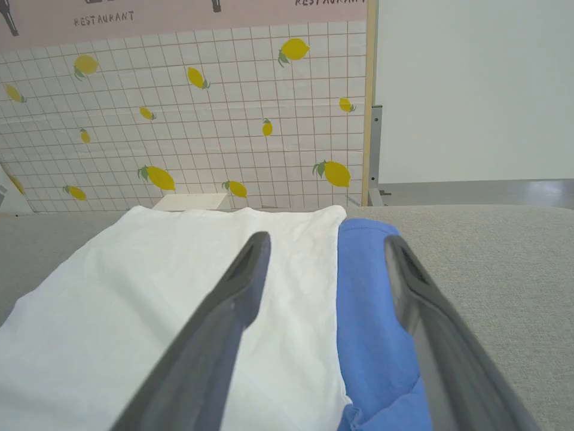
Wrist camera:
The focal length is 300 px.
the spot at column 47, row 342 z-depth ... 10.8 in
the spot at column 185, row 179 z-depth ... 39.7 in
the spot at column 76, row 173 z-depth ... 41.7 in
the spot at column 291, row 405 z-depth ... 7.9 in
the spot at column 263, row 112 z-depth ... 33.4 in
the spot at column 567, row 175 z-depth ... 37.7 in
